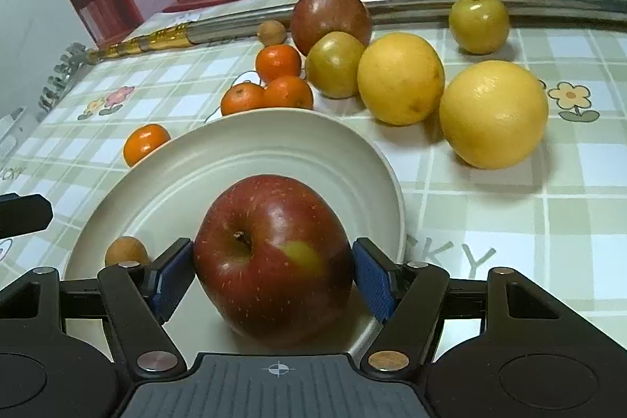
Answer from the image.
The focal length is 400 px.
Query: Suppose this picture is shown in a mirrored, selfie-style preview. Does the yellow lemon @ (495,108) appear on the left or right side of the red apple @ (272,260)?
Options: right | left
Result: left
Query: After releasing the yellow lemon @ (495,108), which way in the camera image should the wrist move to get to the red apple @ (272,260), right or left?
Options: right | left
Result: left
